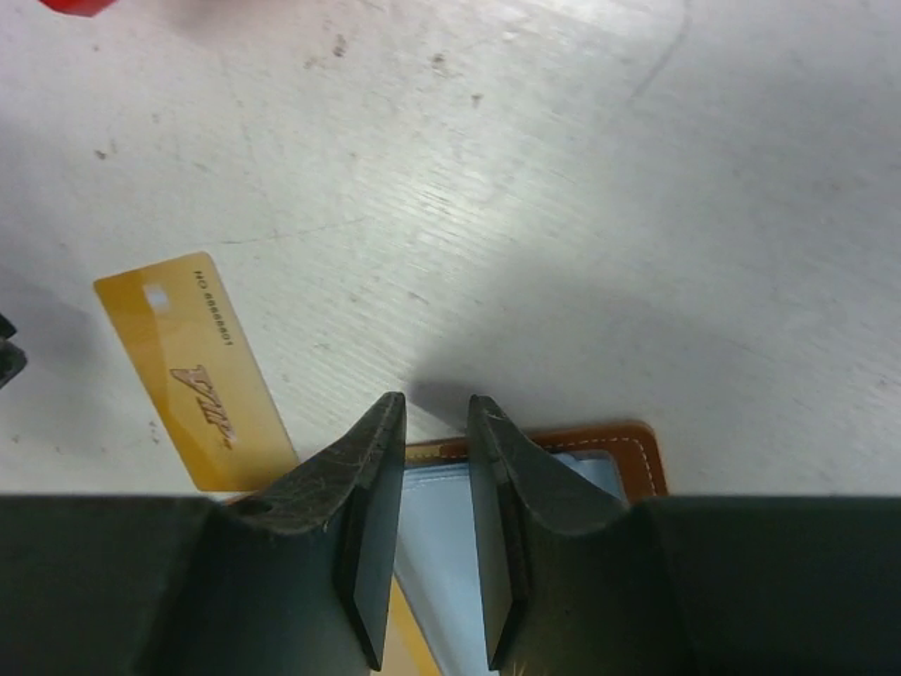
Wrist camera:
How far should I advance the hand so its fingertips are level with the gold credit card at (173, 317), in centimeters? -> 3.6 cm
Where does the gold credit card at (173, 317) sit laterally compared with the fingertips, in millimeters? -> 85 mm to the left
